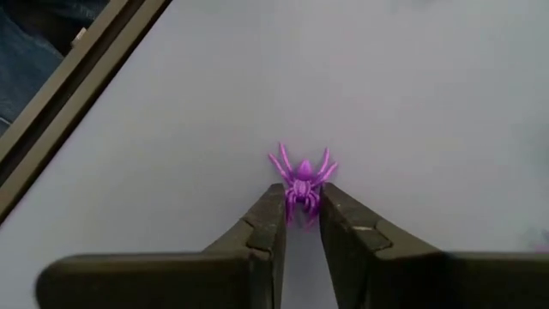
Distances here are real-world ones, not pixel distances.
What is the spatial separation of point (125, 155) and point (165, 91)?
0.029m

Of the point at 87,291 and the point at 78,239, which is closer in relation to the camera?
the point at 87,291

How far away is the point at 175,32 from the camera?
0.113m

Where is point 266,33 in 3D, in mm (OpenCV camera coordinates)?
(-3, -49, 115)

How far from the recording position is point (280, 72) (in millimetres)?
113

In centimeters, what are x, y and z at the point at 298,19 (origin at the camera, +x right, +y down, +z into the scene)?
(1.1, -5.6, 11.7)

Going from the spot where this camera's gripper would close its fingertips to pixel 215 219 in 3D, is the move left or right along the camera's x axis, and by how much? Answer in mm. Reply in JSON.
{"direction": "left", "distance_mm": 31}

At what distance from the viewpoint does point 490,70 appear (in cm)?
11.7

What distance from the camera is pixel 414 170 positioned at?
10.9 centimetres

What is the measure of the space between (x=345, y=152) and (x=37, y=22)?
0.443 feet

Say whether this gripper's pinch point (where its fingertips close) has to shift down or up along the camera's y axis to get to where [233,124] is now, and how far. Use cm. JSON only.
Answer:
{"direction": "up", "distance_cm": 2.9}

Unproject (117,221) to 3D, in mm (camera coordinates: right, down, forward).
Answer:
(-56, 25, 100)

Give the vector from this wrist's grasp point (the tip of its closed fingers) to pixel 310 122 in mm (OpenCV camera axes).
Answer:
(4, -31, 1)

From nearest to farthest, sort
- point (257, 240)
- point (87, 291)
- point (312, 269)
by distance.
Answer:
point (87, 291), point (257, 240), point (312, 269)

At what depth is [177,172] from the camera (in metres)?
0.103

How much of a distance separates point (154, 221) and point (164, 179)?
15 mm

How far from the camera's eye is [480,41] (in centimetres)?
11.9

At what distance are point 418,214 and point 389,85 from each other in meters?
0.052

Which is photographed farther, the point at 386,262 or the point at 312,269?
the point at 312,269

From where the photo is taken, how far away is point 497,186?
0.110 m

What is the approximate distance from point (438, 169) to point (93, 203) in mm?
132

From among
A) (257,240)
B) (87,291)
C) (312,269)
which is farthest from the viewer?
(312,269)

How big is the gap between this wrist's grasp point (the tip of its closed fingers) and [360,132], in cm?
3.6

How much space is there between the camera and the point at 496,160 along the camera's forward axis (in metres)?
0.112

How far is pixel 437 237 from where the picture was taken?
10.6 cm

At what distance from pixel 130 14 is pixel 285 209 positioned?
100 millimetres
